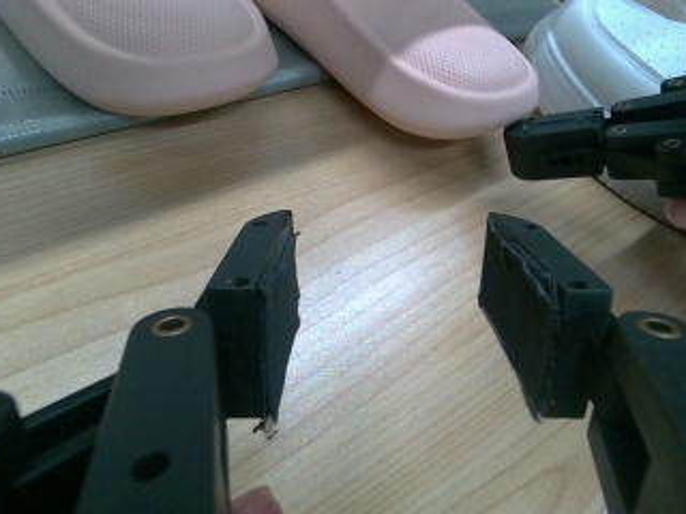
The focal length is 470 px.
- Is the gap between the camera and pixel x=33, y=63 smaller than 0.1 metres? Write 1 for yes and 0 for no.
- 0
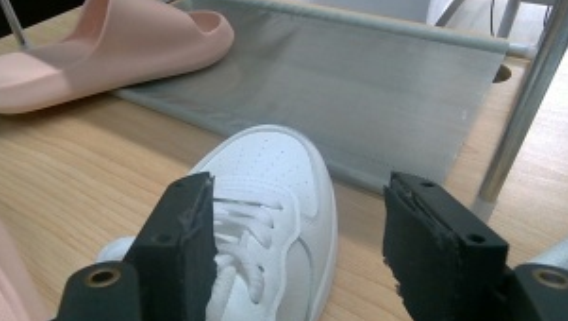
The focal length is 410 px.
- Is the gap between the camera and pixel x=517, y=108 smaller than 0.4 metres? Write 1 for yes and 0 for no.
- 1
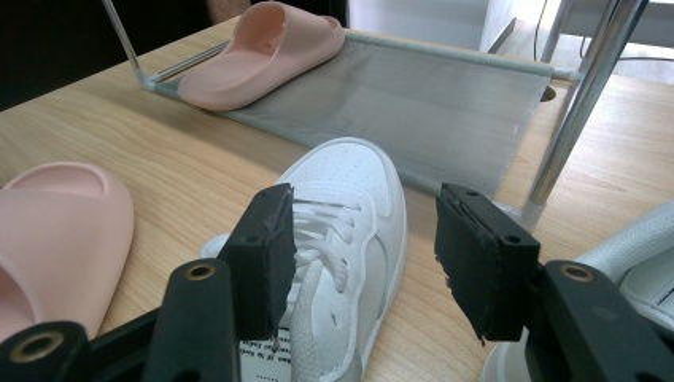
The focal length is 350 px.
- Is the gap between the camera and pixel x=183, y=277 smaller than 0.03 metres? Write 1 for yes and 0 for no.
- 0
